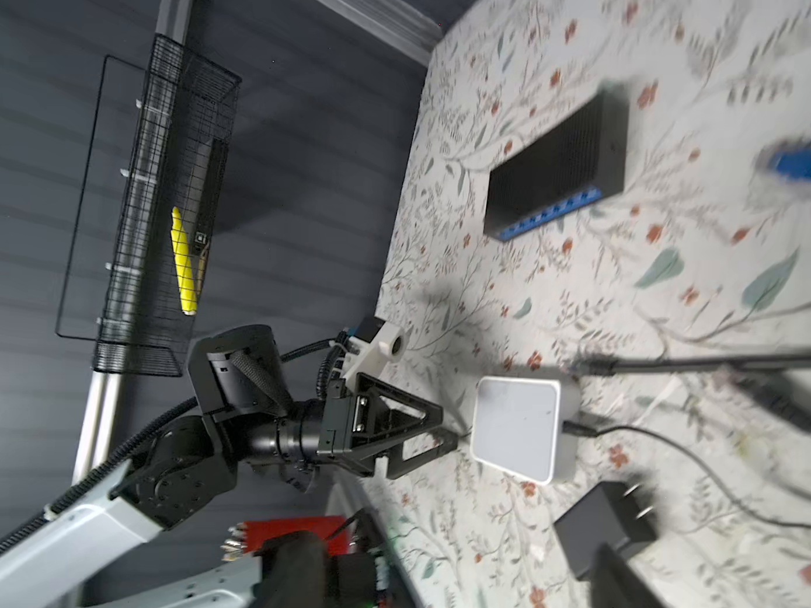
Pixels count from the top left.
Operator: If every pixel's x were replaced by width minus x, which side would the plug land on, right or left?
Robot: left
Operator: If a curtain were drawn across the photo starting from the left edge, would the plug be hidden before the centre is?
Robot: no
